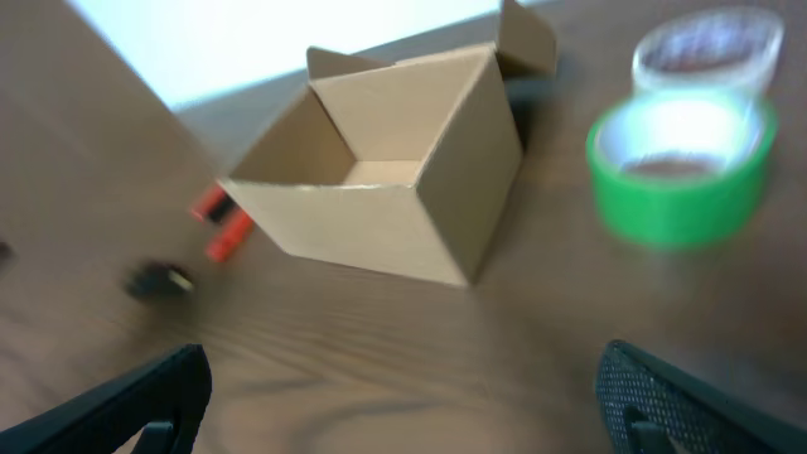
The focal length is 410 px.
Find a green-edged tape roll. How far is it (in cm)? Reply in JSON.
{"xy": [662, 212], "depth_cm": 22.3}
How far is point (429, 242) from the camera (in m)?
0.25
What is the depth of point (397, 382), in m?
0.26
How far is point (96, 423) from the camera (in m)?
0.06
